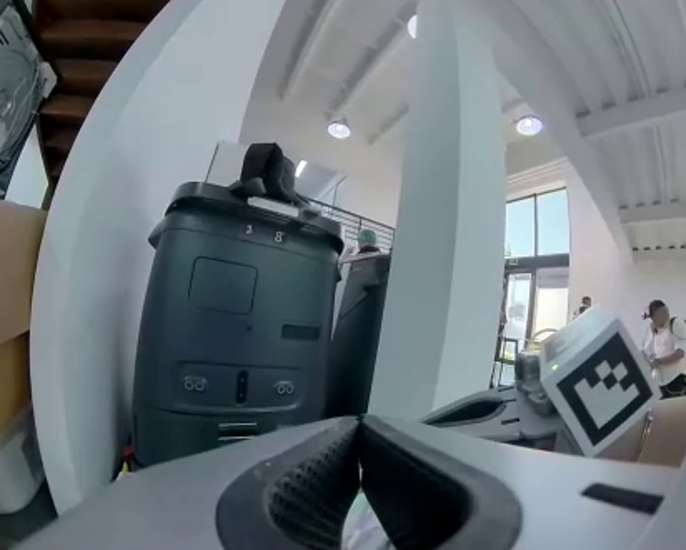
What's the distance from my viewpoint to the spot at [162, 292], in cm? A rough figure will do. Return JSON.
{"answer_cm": 54}

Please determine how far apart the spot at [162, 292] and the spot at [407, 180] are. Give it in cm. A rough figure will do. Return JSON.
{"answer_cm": 72}

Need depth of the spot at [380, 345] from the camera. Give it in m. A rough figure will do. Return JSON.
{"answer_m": 0.67}

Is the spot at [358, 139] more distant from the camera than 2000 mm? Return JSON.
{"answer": true}

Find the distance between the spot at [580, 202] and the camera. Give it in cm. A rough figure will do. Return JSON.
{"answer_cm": 375}

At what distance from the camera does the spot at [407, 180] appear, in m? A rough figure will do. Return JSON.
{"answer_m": 0.71}

